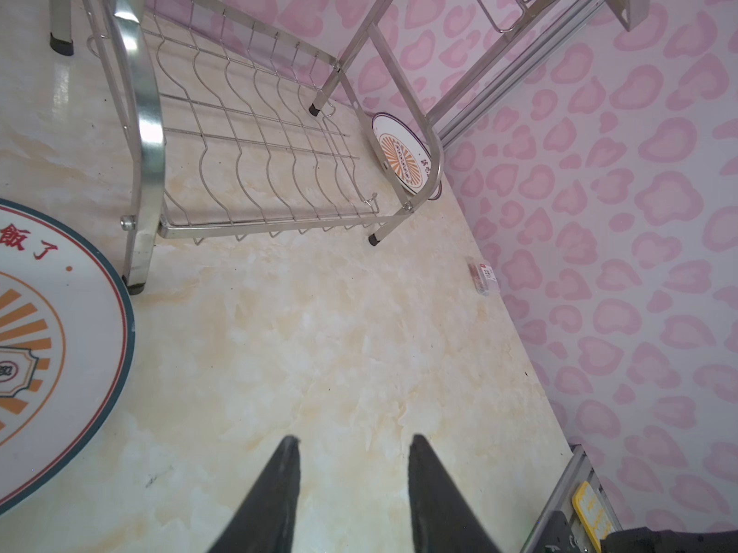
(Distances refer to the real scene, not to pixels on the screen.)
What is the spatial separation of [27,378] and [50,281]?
5.9 centimetres

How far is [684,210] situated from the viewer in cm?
56.5

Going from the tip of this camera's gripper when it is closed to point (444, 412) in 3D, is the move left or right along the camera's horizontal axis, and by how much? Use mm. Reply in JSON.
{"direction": "right", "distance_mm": 104}

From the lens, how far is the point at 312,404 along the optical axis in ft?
0.964

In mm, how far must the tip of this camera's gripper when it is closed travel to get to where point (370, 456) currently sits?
250

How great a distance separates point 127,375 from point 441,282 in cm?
45.7

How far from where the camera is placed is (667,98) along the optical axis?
1.878 ft

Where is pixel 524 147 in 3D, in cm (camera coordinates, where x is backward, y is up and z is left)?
(-72.9, 27.6, -35.2)

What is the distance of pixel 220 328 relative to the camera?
263 millimetres

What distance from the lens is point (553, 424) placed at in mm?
615

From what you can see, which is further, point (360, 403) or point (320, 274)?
point (320, 274)

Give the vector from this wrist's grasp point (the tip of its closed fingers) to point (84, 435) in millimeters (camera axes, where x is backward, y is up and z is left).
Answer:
(-78, -37, 161)

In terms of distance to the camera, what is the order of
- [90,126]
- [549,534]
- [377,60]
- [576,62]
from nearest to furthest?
[90,126]
[549,534]
[377,60]
[576,62]

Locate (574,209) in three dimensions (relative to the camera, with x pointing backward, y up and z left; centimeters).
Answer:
(-66.8, 12.9, -42.5)

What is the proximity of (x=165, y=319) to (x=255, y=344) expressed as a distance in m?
0.076

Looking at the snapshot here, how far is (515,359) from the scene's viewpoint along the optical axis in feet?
2.043

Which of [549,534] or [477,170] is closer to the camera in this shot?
[549,534]

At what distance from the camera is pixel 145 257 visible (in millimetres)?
201

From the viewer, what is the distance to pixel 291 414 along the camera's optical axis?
277 mm

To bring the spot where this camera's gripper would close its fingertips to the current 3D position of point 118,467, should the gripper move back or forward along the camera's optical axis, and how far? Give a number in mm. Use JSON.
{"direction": "forward", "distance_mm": 93}

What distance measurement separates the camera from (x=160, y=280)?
247mm

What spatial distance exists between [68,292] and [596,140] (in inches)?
32.76

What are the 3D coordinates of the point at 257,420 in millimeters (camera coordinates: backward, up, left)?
(-254, -113, 94)

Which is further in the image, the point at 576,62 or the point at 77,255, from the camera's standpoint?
the point at 576,62

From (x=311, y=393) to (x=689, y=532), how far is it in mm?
733

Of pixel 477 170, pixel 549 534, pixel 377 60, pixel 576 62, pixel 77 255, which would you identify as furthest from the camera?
pixel 477 170

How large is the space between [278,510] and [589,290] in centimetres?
75.0
